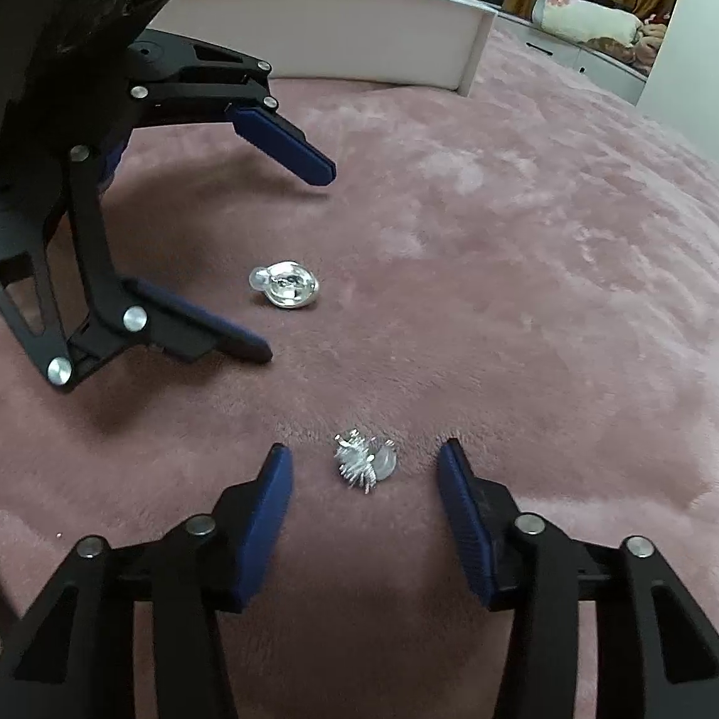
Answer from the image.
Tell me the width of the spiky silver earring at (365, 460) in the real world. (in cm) 1.9cm or so.
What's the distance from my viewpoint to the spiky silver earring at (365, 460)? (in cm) Depth: 11.8cm.
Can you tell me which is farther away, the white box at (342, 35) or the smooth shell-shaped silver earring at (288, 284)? The white box, it's more distant.
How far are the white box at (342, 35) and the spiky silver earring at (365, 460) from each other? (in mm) I'd say 326mm.
